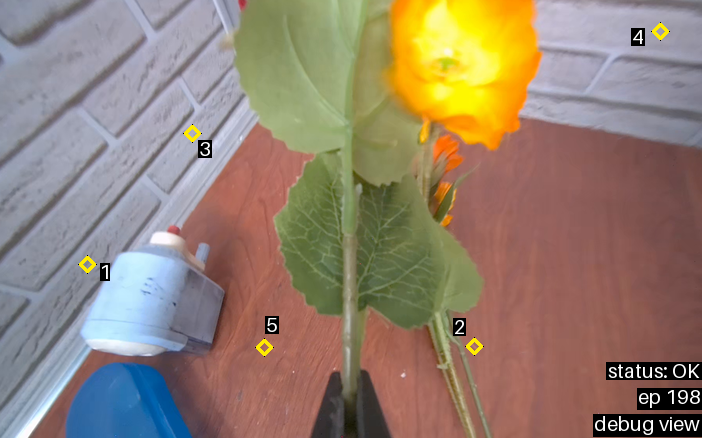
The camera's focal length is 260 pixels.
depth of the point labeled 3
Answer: Roughly 395 mm.
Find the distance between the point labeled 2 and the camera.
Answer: 222 mm or so.
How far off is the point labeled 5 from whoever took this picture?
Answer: Estimated at 232 mm.
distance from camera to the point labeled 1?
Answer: It's about 305 mm away.
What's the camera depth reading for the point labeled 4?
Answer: It's roughly 273 mm from the lens.
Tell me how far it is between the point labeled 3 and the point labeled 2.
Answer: Approximately 443 mm.
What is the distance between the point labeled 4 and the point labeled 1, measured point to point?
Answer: Somewhere around 659 mm.
